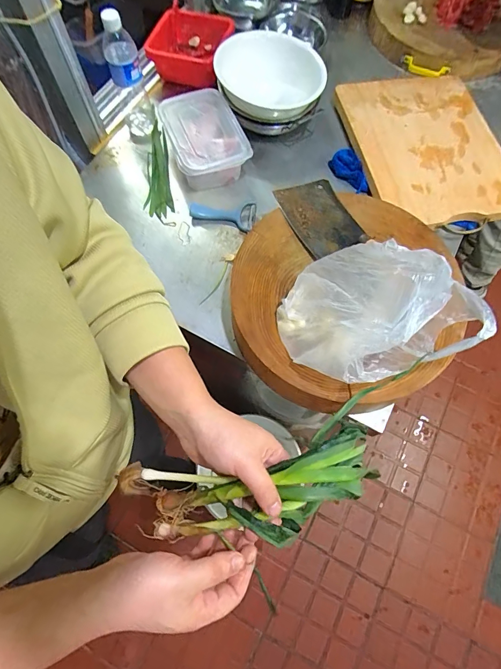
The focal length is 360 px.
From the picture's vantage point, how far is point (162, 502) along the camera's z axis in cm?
41.3

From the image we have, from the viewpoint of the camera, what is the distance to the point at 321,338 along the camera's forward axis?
52.5 cm

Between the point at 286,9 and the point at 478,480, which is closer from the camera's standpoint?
the point at 286,9

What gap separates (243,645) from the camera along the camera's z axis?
1161mm

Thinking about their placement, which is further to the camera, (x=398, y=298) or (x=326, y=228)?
(x=326, y=228)

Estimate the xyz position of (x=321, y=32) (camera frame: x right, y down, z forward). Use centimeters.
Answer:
(16.9, -72.5, 89.6)

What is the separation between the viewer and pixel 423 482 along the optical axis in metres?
1.351

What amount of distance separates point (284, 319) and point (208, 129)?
1.523ft

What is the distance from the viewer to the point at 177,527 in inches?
14.85

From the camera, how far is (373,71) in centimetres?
98.5

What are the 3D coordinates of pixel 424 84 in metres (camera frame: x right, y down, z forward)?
(0.406, -0.583, 0.871)

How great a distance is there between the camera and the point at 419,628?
1.181 metres

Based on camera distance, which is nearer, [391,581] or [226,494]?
[226,494]

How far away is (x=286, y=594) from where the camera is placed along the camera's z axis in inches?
47.83

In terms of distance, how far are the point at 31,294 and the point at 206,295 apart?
0.443m

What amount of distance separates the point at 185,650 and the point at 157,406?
1.241m

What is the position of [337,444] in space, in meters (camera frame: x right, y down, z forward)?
(0.087, 0.110, 0.362)

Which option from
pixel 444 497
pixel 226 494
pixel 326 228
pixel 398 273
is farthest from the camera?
pixel 444 497

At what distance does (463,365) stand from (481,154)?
0.968 meters

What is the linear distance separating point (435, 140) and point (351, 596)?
1.376 metres

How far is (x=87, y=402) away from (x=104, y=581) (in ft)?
0.486

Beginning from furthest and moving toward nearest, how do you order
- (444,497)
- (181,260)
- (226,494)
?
(444,497) > (181,260) > (226,494)

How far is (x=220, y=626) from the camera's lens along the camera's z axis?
118.4cm
